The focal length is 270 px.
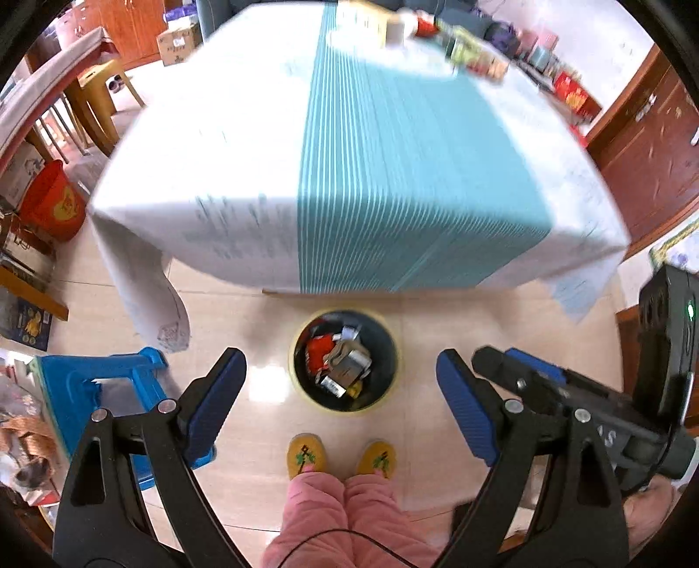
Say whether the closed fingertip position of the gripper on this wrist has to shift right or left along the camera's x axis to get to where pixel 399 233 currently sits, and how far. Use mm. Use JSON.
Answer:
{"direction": "right", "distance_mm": 44}

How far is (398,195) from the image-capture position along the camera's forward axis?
0.171m

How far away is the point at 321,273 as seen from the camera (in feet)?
0.875

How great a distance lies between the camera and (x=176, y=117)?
0.178 m

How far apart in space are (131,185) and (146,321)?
17.4cm

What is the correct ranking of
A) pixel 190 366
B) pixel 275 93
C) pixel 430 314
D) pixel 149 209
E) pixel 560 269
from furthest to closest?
pixel 430 314
pixel 190 366
pixel 560 269
pixel 275 93
pixel 149 209

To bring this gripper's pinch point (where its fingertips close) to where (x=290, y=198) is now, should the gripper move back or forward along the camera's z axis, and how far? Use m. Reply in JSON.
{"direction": "forward", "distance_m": 0.033}

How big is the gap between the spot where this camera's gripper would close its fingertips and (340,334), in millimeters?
595

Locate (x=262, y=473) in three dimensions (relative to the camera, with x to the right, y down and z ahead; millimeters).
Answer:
(-234, 582, 600)

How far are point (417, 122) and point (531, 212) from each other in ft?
0.421

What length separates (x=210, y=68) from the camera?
0.711 feet

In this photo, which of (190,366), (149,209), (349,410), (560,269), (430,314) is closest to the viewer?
(149,209)

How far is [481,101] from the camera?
0.837 ft

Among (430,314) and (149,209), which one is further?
(430,314)

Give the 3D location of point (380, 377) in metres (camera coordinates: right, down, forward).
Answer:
(0.092, 0.248, 0.613)

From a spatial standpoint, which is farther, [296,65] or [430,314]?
[430,314]

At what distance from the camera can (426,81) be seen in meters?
0.249

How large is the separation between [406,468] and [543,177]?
0.833 m

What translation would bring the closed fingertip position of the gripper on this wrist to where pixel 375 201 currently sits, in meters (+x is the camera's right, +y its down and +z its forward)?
(0.022, -0.083, 0.040)

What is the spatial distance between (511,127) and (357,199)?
0.810 ft

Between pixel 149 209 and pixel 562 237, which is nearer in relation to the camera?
pixel 149 209

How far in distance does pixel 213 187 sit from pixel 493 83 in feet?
1.443

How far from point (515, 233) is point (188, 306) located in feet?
2.768

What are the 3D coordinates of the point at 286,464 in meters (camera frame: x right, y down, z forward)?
(-0.160, 0.549, 0.622)

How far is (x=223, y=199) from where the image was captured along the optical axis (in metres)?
0.157

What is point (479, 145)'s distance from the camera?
20.9 cm

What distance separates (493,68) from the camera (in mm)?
283
